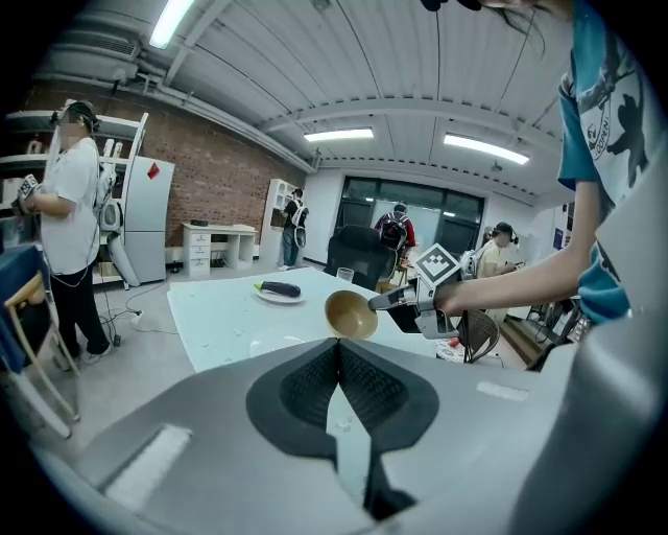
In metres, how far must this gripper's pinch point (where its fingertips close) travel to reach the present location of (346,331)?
0.23

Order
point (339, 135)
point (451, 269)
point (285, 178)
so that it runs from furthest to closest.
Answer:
point (285, 178)
point (339, 135)
point (451, 269)

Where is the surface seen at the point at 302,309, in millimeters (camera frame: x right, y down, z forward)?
(-107, 148, 468)

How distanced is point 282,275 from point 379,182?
3.86 metres

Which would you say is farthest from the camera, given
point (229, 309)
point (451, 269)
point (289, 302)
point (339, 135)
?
point (339, 135)

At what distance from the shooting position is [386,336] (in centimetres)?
41.1

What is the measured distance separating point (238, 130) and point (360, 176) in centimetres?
291.9

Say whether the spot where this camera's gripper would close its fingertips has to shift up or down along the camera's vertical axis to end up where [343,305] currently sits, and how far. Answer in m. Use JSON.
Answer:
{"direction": "down", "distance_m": 0.048}

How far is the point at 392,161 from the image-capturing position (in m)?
3.08

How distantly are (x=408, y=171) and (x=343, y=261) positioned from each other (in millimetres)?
3003

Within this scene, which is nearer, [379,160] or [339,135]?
[339,135]

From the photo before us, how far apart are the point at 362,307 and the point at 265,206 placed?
141.61 inches

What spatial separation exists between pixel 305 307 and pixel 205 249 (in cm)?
234.0

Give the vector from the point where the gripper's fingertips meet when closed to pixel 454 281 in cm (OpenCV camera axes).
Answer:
(20.0, -1.8, 12.9)

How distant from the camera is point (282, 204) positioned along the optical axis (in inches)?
129.99

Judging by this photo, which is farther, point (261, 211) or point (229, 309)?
point (261, 211)

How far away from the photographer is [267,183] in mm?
3122

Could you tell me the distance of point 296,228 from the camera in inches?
119.55

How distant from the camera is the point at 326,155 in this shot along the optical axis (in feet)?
11.49

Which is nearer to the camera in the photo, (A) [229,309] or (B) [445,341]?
(A) [229,309]

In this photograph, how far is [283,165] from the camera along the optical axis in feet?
10.92

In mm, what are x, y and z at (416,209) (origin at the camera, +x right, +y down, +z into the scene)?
(1893, -1237, 3381)

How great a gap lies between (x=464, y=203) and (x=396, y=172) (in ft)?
5.79

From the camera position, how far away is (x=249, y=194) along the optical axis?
9.344ft

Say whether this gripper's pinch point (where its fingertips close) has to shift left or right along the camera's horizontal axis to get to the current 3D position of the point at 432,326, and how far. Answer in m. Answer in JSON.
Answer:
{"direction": "right", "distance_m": 0.153}

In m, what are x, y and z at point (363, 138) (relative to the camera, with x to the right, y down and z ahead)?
(0.507, -2.319, 2.489)

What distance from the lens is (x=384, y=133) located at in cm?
217.3
